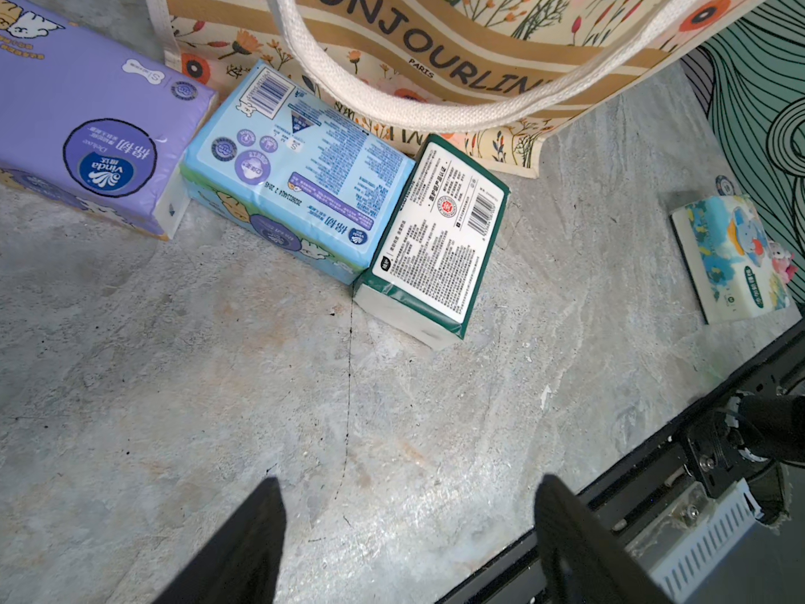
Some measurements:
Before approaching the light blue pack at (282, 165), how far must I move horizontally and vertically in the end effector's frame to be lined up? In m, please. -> 0.088 m to the left, then 0.028 m up
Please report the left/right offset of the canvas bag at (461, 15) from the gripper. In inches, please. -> 1.2 in to the right
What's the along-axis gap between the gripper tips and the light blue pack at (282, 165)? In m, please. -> about 0.204 m
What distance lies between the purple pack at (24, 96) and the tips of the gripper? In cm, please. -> about 29.2 cm
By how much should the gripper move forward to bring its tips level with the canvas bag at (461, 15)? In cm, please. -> about 19.8 cm
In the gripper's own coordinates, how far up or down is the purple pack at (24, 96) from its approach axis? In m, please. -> 0.072 m up
